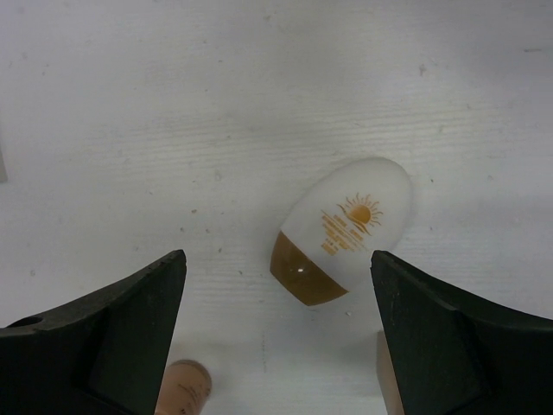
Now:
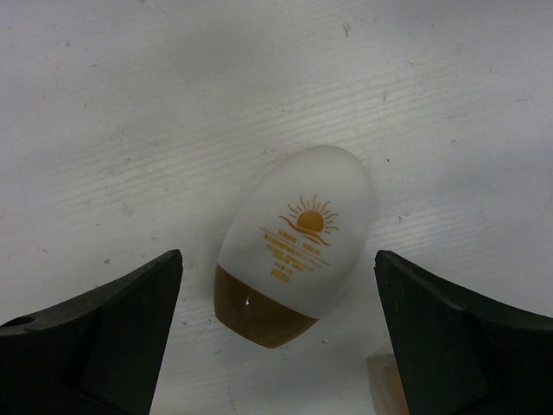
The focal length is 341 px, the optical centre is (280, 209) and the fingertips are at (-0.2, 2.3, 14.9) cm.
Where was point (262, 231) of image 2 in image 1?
[321, 212]
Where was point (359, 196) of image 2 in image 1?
[402, 203]
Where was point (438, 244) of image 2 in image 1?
[458, 257]
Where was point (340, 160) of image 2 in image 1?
[394, 172]
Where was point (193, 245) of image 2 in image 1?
[262, 213]
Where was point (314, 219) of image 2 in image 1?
[364, 212]
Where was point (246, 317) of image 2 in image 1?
[294, 276]
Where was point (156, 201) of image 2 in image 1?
[242, 174]
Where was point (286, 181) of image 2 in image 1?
[347, 179]
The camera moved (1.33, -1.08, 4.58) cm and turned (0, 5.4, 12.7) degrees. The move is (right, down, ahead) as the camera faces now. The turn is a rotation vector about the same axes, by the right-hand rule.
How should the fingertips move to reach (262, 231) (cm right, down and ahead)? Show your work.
In image 1: (321, 212)
Lens distortion: small
Corrected for the turn = (321, 212) rotated by (0, -5.4, -12.7) degrees = (289, 206)
Shift in x = 289 − 262 = 27 px
Pixels from centre = 289 − 280 = 9 px
Depth = (focal length × move right − pixels from centre × move ahead) ÷ shift = (341 × 1.33 − 9 × 4.58) ÷ 27 = (453.53 − 41.22) ÷ 27 = 412.31 ÷ 27 = 15.3 cm
Right of the camera = (x − centre x) × depth ÷ focal length = (262 − 280) × 15.3 ÷ 341 = -0.8 cm
Down from the camera = (y − centre y) × depth ÷ focal length = (231 − 209) × 15.3 ÷ 341 = 1.0 cm
Offset = (right, down, depth) − fingertips = (-0.8, 1.0, 15.3) − (-0.2, 2.3, 14.9) = (-0.6, -1.3, 0.4) cm
Between the fingers? maybe
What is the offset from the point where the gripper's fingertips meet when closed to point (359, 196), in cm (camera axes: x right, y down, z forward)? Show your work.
In image 1: (402, 203)
Lens distortion: small
Corrected for the turn = (402, 203) rotated by (0, -5.4, -12.7) degrees = (363, 181)
Shift in y = 181 − 196 = -15 px
Pixels from centre = 181 − 209 = -28 px
Depth = (focal length × move down − pixels from centre × move ahead) ÷ shift = (341 × (-1.08) − (-28) × 4.58) ÷ (-15) = (-368.28 − (-128.24)) ÷ (-15) = -240.04 ÷ (-15) = 16.0 cm
Right of the camera = (x − centre x) × depth ÷ focal length = (359 − 280) × 16.0 ÷ 341 = 3.7 cm
Down from the camera = (y − centre y) × depth ÷ focal length = (196 − 209) × 16.0 ÷ 341 = -0.6 cm
Offset = (right, down, depth) − fingertips = (3.7, -0.6, 16.0) − (-0.2, 2.3, 14.9) = (3.9, -2.9, 1.1) cm
Between the fingers? no
